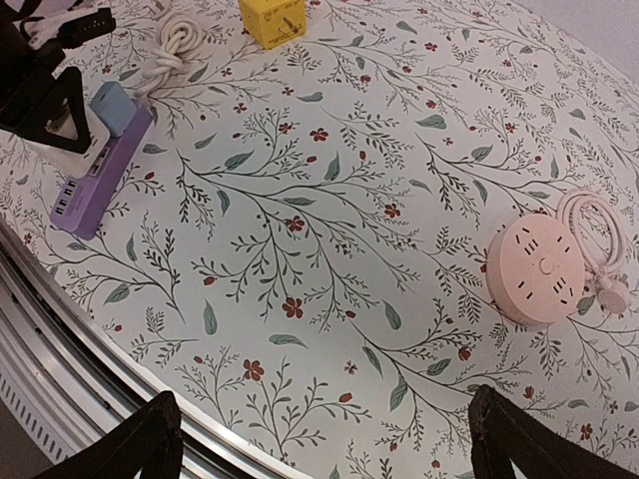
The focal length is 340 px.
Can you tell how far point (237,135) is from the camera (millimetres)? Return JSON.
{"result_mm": 331}
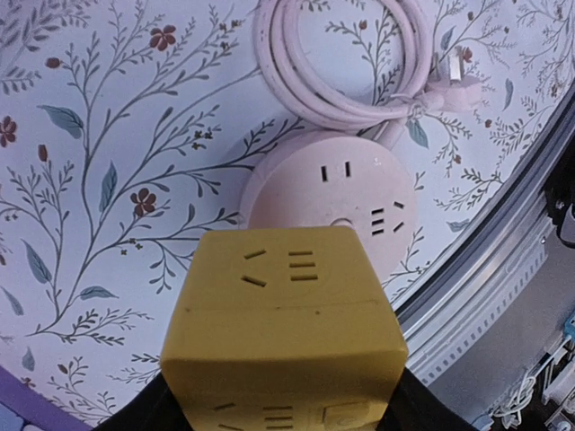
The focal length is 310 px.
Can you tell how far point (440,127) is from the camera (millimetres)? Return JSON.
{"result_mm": 188}
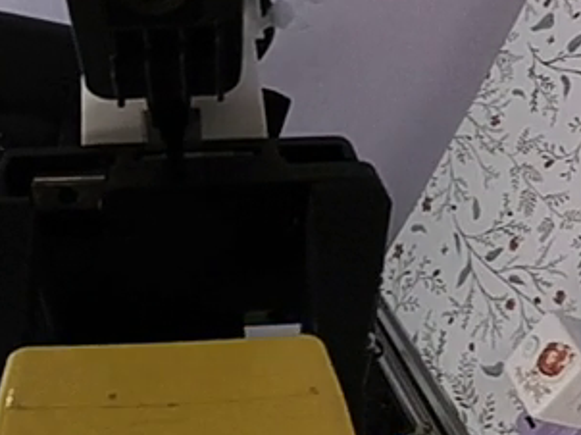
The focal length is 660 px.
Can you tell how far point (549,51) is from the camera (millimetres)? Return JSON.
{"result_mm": 606}
